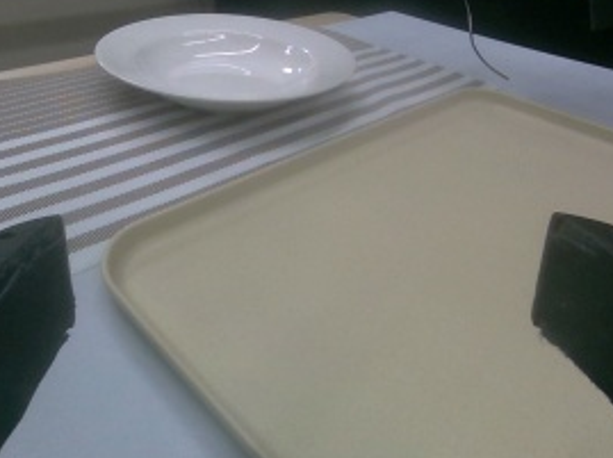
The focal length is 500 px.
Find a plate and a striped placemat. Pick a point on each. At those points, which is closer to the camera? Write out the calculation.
Plate: pixel (229, 62), depth ≈ 46.8 cm
Striped placemat: pixel (64, 144), depth ≈ 33.6 cm
Depths: 33.6 < 46.8
Closer: striped placemat
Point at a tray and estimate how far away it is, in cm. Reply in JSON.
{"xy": [327, 288], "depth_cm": 23.4}
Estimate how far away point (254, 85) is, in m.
0.433
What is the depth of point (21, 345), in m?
0.074
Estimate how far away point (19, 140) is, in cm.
33.8
